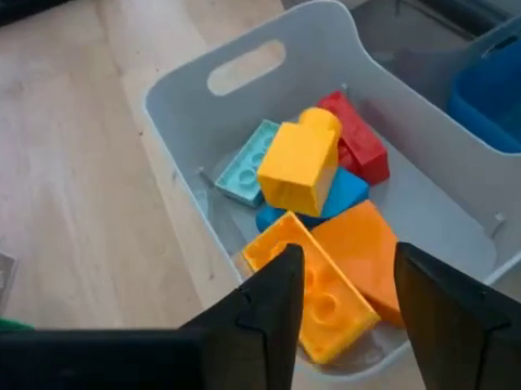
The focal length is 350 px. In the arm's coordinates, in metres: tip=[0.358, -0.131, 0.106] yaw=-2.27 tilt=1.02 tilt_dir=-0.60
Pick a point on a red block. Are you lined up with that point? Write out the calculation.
Red block: at (357, 142)
Where the gripper would land if it went straight down: (358, 314)
Error right in the image ≈ 0.007 m
Error up in the image ≈ 0.109 m
Image right, in the arm's axes = (cos(yaw), sin(yaw)) = (cos(-2.27), sin(-2.27)) = (-0.644, -0.765)
Image up, in the arm's axes = (-sin(yaw), cos(yaw)) = (0.765, -0.644)
Move = error right × image right + error up × image up = 0.007 × (-0.644, -0.765) + 0.109 × (0.765, -0.644) = (0.079, -0.076) m
New position = tip + move = (0.358, -0.131) + (0.079, -0.076) = (0.437, -0.207) m
Distance to move = √(0.079² + (-0.076)²) = 0.110 m
Lined up (within 0.02 m)? 0.110 ≥ 0.02, so no
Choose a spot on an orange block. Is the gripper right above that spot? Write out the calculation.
Orange block: at (363, 265)
Where the gripper would land if it went straight down: (358, 314)
Error right in the image ≈ 0.004 m
Error up in the image ≈ 0.028 m
Image right, in the arm's axes = (cos(yaw), sin(yaw)) = (cos(-2.27), sin(-2.27)) = (-0.644, -0.765)
Image up, in the arm's axes = (-sin(yaw), cos(yaw)) = (0.765, -0.644)
Move = error right × image right + error up × image up = 0.004 × (-0.644, -0.765) + 0.028 × (0.765, -0.644) = (0.019, -0.021) m
New position = tip + move = (0.358, -0.131) + (0.019, -0.021) = (0.377, -0.152) m
Distance to move = √(0.019² + (-0.021)²) = 0.028 m
Lined up (within 0.02 m)? 0.028 ≥ 0.02, so no
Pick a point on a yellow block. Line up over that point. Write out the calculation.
Yellow block: at (297, 164)
Where the gripper would land if it went straight down: (358, 314)
Error right in the image ≈ -0.024 m
Error up in the image ≈ 0.069 m
Image right, in the arm's axes = (cos(yaw), sin(yaw)) = (cos(-2.27), sin(-2.27)) = (-0.644, -0.765)
Image up, in the arm's axes = (-sin(yaw), cos(yaw)) = (0.765, -0.644)
Move = error right × image right + error up × image up = -0.024 × (-0.644, -0.765) + 0.069 × (0.765, -0.644) = (0.068, -0.026) m
New position = tip + move = (0.358, -0.131) + (0.068, -0.026) = (0.426, -0.157) m
Distance to move = √(0.068² + (-0.026)²) = 0.073 m
Lined up already (within 0.02 m)? 0.073 ≥ 0.02, so no
